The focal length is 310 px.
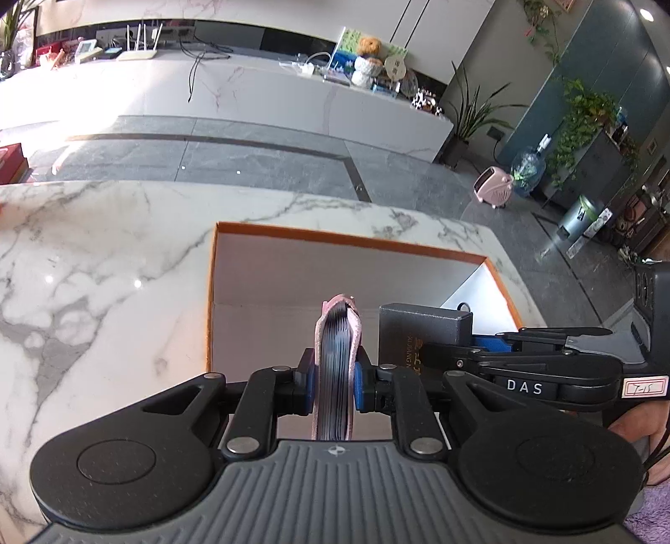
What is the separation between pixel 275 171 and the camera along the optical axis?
121.9 cm

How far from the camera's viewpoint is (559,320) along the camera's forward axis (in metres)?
1.320

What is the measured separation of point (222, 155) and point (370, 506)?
1352 millimetres

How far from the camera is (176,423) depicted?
0.062 meters

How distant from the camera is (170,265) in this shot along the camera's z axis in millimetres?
322

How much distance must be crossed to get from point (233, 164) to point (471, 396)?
1279mm

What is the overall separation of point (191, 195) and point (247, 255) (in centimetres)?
21.2

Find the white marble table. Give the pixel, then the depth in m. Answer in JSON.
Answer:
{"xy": [104, 260], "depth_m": 0.292}

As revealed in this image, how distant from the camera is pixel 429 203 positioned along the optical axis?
58.93 inches

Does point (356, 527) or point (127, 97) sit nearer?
point (356, 527)

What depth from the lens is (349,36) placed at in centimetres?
130.7

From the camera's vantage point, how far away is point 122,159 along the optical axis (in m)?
0.979

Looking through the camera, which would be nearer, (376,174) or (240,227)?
(240,227)

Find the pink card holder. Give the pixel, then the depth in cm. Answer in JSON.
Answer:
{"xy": [337, 368], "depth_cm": 12.9}

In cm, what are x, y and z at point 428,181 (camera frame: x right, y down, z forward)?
(52.4, -55.5, 165.8)

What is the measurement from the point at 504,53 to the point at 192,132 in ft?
6.505

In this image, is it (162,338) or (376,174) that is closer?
(162,338)

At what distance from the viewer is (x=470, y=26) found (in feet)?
4.214

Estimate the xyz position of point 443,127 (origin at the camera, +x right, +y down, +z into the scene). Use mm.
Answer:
(643, -911, 1641)
